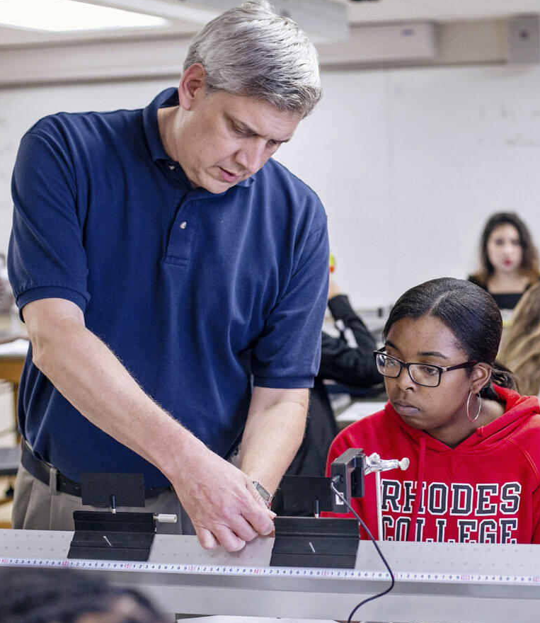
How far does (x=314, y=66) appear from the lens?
1.27 metres

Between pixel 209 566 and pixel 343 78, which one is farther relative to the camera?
pixel 343 78

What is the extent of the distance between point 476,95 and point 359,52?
747 mm

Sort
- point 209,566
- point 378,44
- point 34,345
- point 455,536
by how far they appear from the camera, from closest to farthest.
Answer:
point 209,566, point 34,345, point 455,536, point 378,44

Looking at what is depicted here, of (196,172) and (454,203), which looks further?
(454,203)

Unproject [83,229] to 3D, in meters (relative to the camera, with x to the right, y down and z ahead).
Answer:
(-0.30, -0.13, 1.36)

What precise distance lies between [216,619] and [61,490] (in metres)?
0.33

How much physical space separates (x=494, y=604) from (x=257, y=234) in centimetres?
72

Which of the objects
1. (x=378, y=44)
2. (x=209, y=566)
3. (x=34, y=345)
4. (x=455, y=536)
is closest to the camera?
(x=209, y=566)

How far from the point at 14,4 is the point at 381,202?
10.4ft

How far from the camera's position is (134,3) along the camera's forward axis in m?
2.68

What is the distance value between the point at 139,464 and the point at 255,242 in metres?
0.42

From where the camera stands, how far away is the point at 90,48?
5295mm

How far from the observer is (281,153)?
209 inches

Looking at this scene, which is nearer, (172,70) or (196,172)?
(196,172)

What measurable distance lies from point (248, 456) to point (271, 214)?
41 cm

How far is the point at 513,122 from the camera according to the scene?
5.02 metres

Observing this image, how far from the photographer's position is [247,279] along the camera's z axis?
1.42 m

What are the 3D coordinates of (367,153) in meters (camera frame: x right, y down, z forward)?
(0.60, -0.97, 5.22)

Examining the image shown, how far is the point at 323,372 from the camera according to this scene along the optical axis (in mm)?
2890

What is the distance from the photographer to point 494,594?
3.20ft

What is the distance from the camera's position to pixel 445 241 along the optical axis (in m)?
5.18

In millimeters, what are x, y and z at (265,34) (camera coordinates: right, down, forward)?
(-6, -398, 1220)
